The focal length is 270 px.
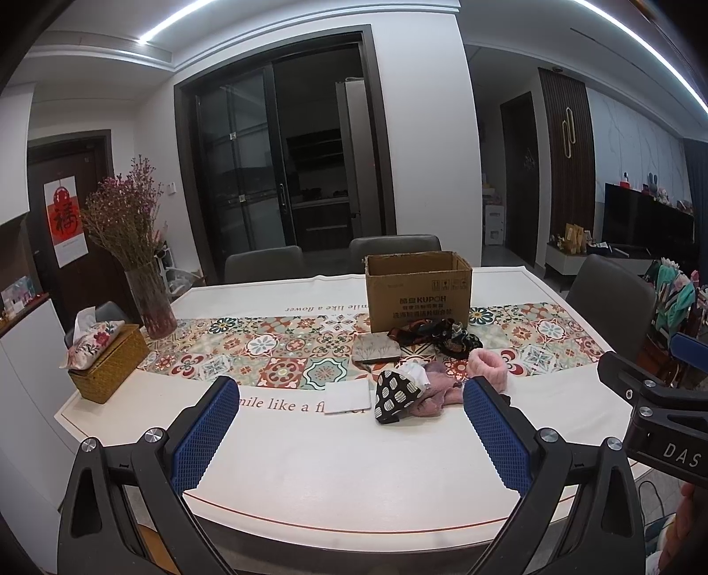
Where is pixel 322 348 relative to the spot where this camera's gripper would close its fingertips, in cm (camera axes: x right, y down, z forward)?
(-6.3, 7.3, 47.8)

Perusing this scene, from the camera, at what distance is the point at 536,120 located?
188.9 cm

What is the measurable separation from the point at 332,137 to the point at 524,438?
3954 mm

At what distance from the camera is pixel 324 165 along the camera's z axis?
353.0 centimetres

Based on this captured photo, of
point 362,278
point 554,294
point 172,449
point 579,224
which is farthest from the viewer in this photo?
point 579,224

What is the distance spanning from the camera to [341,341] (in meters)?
0.624

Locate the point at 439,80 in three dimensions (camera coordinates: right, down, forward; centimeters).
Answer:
(54.9, -137.2, 121.1)

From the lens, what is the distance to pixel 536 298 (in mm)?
680

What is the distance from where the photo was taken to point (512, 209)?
120.87 inches

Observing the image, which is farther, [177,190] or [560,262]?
[560,262]

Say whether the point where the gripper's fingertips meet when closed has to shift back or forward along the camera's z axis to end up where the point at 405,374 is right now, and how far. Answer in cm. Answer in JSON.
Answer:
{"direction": "forward", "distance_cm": 25.9}

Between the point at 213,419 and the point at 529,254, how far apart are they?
139.10 inches

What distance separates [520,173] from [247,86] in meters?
3.166

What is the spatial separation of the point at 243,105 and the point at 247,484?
7.055 ft

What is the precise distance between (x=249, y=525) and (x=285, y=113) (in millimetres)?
4171

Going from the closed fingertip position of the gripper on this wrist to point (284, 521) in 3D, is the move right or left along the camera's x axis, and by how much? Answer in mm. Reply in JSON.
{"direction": "left", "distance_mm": 85}

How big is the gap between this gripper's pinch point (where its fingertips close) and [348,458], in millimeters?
290

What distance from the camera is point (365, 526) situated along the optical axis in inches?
9.74

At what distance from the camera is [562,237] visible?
6.760 feet

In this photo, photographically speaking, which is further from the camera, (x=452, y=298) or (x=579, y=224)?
(x=579, y=224)

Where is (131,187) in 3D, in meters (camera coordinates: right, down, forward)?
(-0.639, -0.331, 0.549)

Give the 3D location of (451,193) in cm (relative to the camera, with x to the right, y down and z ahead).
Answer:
(64.0, -68.0, 155.3)

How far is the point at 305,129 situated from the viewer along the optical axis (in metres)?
3.218

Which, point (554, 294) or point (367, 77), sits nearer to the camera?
point (554, 294)

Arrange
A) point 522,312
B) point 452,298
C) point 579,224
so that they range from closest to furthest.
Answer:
point 452,298 → point 522,312 → point 579,224

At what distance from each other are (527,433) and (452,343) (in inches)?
18.03

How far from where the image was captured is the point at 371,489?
297 millimetres
